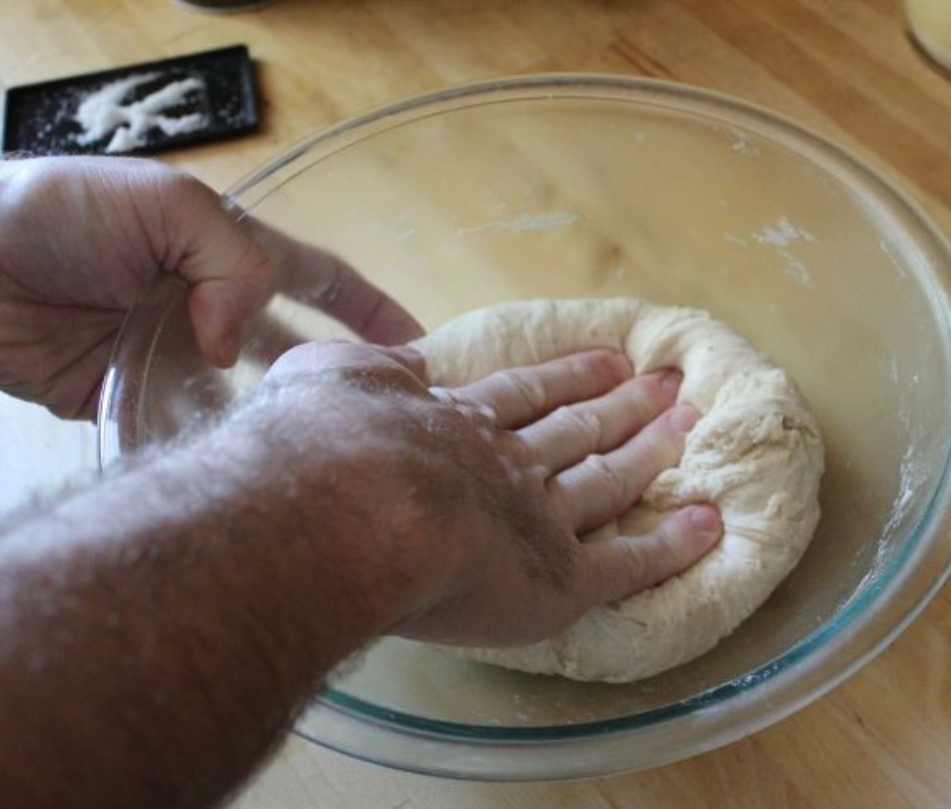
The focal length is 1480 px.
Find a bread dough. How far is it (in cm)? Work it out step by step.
Position in the image: (712, 468)
Edges: (600, 302), (728, 633)
Size in the image = sqrt((728 - 600)^2 + (633 - 302)^2) = 355 px
Physical size: about 16.0 cm
Depth = focal length * physical size / size in the image = 1480 * 16.0 / 355 = 66.7 cm
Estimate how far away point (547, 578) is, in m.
0.557
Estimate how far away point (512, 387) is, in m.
0.703
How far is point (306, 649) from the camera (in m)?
0.471
